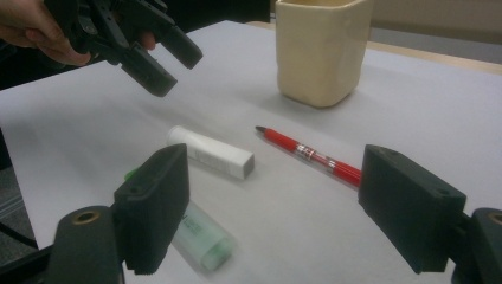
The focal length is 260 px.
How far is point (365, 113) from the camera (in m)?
0.295
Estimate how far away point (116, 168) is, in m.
0.254
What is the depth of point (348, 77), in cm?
29.2
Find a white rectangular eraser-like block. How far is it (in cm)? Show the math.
Pixel: (229, 159)
Edges: (205, 164), (214, 139)
Apparent size = sqrt((214 - 205)**2 + (164 - 139)**2) = 27 px
Actual size ~ 2.5 cm
Depth = focal length * actual size / apparent size = 260 * 2.5 / 27 = 24.1 cm
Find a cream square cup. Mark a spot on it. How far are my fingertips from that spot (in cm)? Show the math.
Where the fingertips would meet: at (270, 157), depth ~ 11.2 cm
Cream square cup: at (323, 26), depth ~ 24.2 cm
Ahead = object depth - fingertip depth = 24.2 - 11.2 = 13.0 cm
Right of the fingertips ~ 6.0 cm
Down from the fingertips ~ -11.6 cm
Total distance = sqrt(ahead**2 + right**2 + down**2) = sqrt(13.0**2 + 6.0**2 + (-11.6)**2) = 18.4 cm
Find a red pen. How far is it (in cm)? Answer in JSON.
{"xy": [342, 170], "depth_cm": 21.6}
